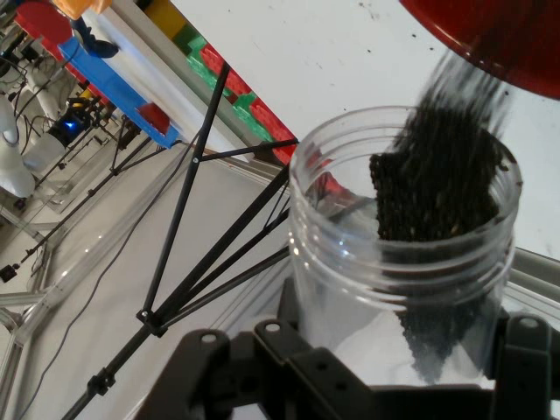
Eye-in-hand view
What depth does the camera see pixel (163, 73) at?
123.5 centimeters.

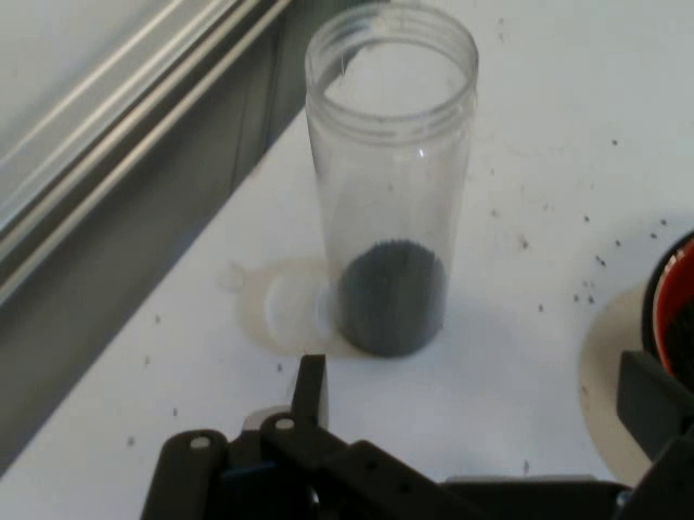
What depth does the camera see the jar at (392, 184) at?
23.9 centimeters.

